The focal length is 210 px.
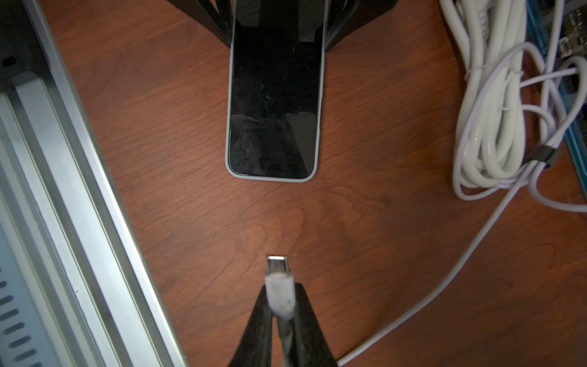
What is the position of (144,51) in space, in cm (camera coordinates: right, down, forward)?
(-11.7, -10.0, 17.0)

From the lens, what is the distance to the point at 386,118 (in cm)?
18.1

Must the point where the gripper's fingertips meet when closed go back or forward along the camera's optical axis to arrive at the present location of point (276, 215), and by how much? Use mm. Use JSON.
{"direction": "forward", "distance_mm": 79}

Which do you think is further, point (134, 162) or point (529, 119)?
point (529, 119)

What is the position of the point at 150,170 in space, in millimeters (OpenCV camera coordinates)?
(-111, -8, 170)

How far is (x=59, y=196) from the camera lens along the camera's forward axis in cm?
16.5

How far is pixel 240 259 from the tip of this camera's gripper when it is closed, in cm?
8.8

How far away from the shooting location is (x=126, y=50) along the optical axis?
17.0 cm

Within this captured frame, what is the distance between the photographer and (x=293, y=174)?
170 mm

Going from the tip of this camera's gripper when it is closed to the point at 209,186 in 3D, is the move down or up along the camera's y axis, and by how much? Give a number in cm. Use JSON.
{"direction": "up", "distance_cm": 4.6}

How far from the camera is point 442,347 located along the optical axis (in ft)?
0.604

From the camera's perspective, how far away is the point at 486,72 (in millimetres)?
151

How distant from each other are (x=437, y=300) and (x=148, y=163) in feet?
0.898

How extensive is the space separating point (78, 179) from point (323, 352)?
21.3 centimetres

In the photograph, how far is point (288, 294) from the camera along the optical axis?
0.078m

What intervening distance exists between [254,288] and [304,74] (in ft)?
0.567

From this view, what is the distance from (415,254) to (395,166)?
75mm

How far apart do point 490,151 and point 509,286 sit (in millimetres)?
130

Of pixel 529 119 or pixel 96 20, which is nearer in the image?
pixel 96 20

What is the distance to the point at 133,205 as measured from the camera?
16.9cm

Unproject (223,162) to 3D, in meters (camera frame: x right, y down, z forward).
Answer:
(-0.052, -0.014, 0.172)

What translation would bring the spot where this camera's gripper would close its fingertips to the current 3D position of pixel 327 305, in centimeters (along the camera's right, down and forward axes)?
(3.6, 4.9, 8.2)

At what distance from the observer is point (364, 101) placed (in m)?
0.179

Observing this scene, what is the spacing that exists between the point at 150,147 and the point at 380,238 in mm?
208
